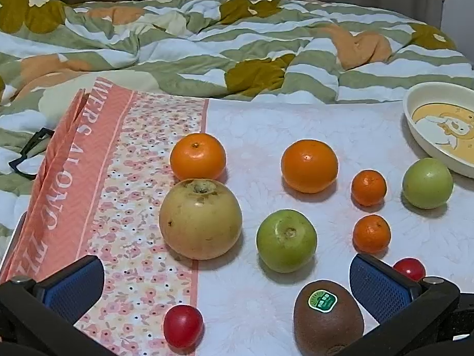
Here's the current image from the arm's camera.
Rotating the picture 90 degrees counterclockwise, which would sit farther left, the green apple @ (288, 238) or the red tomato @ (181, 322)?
the green apple
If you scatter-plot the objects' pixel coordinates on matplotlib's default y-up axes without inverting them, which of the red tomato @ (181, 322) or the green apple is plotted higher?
the red tomato
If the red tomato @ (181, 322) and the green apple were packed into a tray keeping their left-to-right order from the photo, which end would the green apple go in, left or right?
right
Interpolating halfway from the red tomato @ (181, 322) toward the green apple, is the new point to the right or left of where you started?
right
